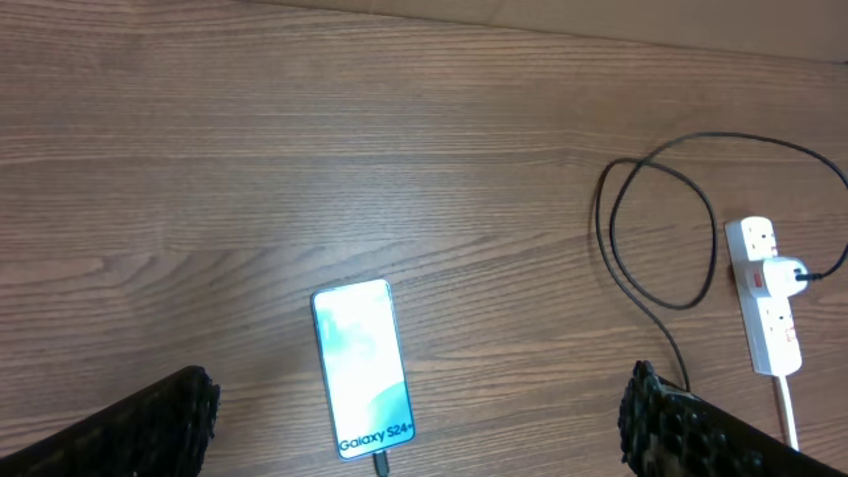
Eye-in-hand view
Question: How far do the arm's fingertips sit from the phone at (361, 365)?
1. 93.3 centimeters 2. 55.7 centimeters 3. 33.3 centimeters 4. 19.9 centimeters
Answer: 3

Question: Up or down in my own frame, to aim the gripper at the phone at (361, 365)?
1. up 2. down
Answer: 2

